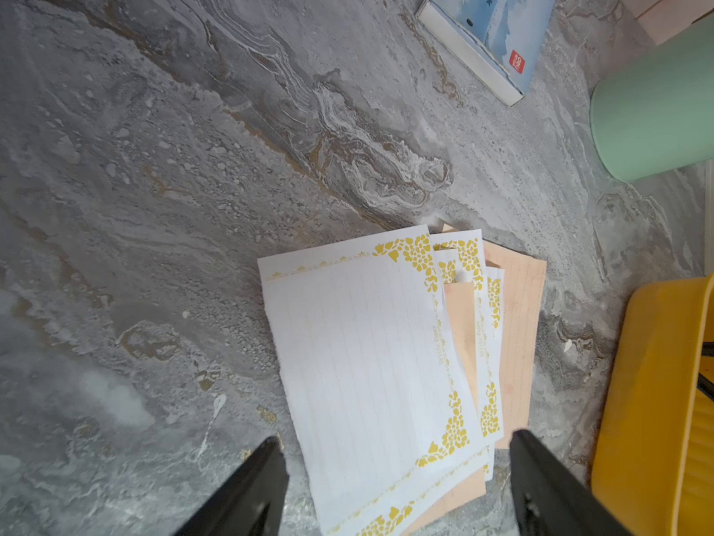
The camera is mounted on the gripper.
### What's the image-vertical offset of the yellow tub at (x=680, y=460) from the gripper's line in the wrist camera, in centimeters?
11.2 centimeters down.

### Is the target, the yellow tub, left or right of where the fingers are?
Right.

### find the forward offset of the yellow tub from the fingertips along the approach axis
Report lengths in centimeters.
6.7 centimeters.

